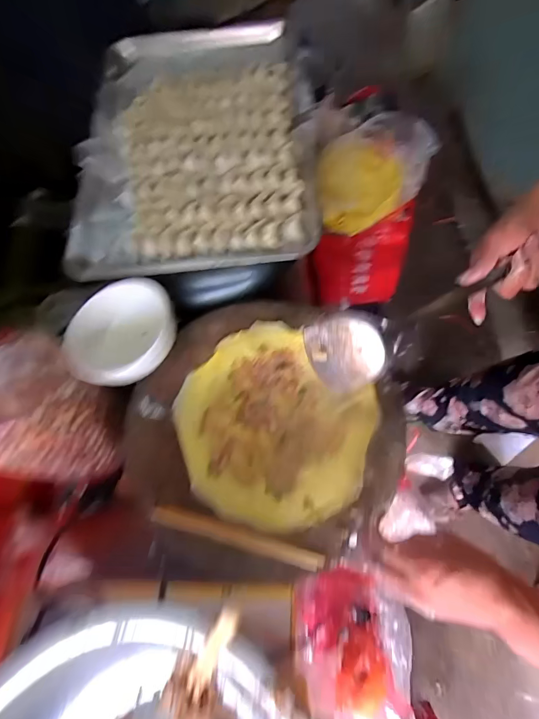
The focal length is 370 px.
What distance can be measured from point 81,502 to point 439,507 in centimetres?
88.9

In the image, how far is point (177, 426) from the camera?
0.52m

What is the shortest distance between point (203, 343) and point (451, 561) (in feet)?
1.34

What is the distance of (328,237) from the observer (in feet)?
3.01

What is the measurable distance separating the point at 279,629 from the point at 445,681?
811 millimetres

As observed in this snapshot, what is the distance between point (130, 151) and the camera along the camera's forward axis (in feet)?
2.12

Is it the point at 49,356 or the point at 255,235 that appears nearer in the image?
the point at 49,356

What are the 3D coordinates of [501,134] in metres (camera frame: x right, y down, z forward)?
(0.639, -0.619, 0.940)

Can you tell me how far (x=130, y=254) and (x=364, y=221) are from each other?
0.55m

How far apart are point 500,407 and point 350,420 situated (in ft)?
1.18

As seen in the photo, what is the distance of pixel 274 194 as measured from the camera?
0.59m

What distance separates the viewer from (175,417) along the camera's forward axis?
52.2cm

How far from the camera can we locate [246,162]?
612 mm

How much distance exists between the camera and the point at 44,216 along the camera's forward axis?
4.688ft

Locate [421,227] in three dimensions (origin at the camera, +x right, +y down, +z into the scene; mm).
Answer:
(592, -513, 1365)

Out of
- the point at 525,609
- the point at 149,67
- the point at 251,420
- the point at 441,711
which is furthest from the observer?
the point at 441,711

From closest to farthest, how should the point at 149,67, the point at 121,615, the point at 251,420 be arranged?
the point at 121,615 → the point at 251,420 → the point at 149,67

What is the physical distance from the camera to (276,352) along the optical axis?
0.55 metres

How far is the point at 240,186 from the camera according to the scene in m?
0.59

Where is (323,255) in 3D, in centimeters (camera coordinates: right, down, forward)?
(15.2, -28.9, 99.6)

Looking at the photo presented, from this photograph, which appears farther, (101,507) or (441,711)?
(441,711)

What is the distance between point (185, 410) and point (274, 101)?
22.49 inches

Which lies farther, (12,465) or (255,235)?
(255,235)
